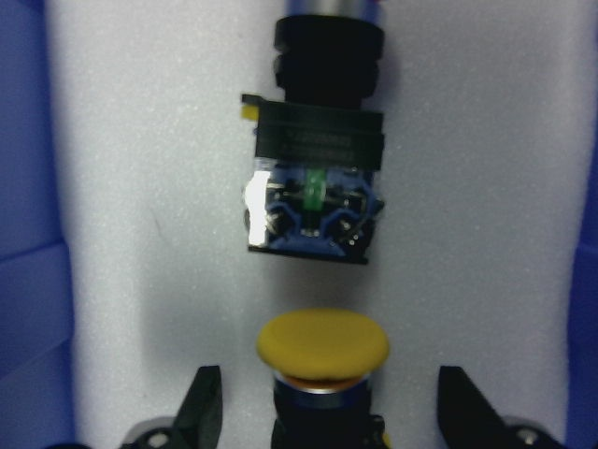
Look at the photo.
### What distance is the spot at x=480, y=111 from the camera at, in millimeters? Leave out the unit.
137

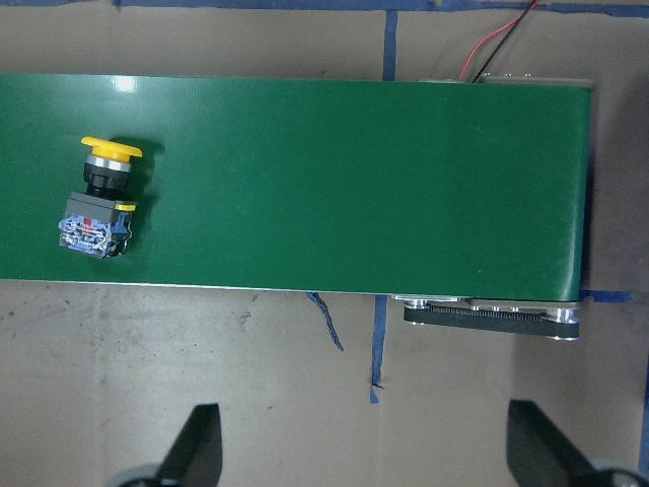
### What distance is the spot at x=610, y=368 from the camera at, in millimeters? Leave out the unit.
411

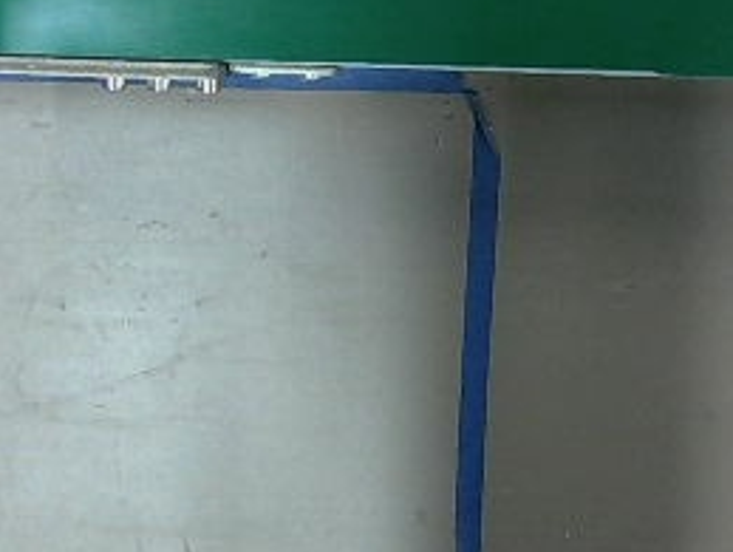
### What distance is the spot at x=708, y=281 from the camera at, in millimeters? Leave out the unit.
474

